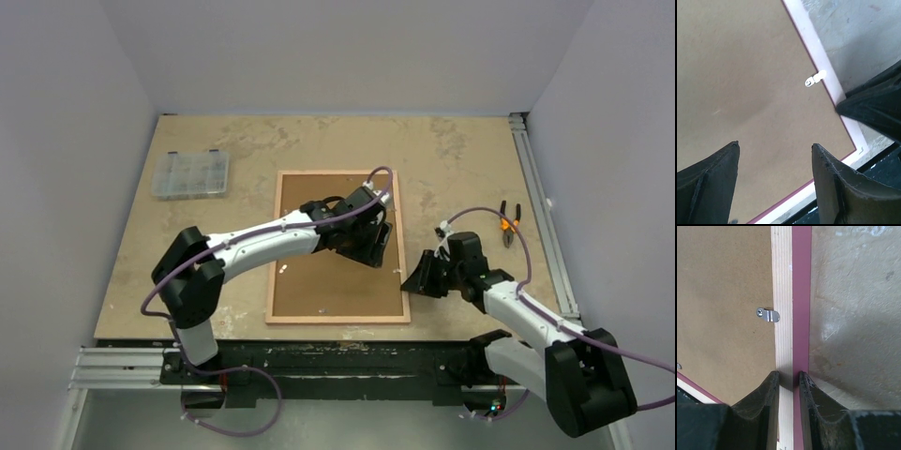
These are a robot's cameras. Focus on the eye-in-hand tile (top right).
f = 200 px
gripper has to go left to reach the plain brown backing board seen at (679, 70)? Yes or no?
yes

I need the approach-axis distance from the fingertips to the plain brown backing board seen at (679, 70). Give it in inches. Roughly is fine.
About 3 in.

